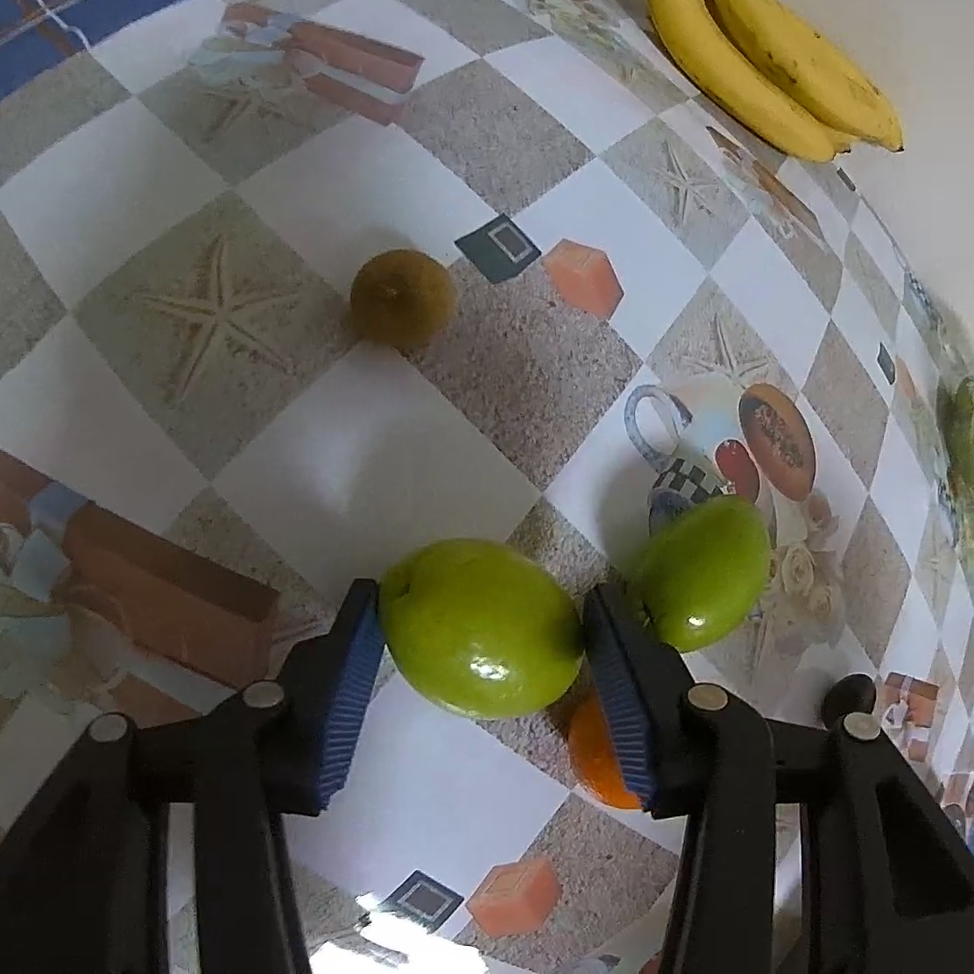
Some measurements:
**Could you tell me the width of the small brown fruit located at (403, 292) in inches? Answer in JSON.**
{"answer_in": 1.1}

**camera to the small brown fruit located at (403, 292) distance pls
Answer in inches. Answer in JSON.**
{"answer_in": 5.1}

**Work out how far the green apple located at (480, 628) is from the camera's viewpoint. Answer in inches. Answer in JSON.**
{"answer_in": 4.0}

